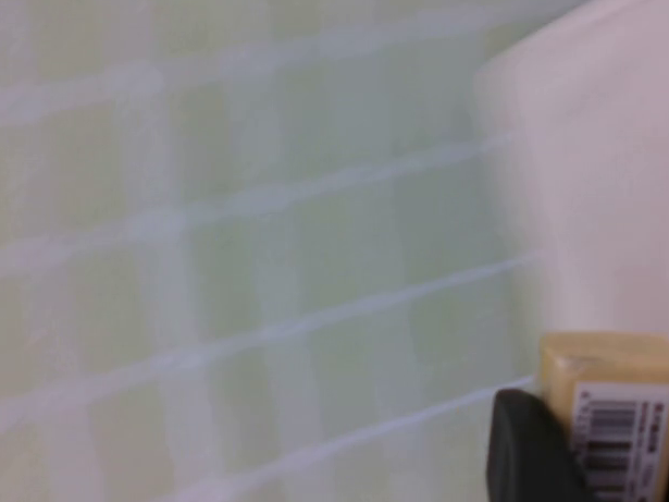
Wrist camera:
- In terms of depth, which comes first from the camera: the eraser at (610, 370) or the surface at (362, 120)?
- The eraser at (610, 370), it seems.
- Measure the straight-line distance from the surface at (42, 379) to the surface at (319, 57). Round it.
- They're about 16 cm apart.
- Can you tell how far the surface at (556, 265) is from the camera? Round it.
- The surface at (556, 265) sits about 27 cm away.
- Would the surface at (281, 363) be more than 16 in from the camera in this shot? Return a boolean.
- False
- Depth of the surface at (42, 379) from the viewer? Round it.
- I'd say 24 cm.
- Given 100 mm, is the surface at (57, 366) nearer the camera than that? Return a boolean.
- False
